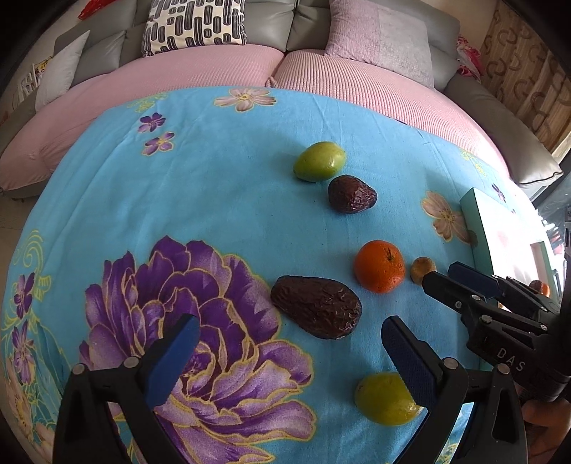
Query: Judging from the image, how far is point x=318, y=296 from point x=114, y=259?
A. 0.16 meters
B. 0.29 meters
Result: A.
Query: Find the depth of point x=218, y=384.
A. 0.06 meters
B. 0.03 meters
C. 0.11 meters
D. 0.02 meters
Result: C.
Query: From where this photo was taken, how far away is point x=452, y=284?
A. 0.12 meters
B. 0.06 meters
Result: A.
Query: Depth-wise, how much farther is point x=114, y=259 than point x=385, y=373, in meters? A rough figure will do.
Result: 0.02 meters
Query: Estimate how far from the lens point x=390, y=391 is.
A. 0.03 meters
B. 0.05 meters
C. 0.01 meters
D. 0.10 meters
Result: D.
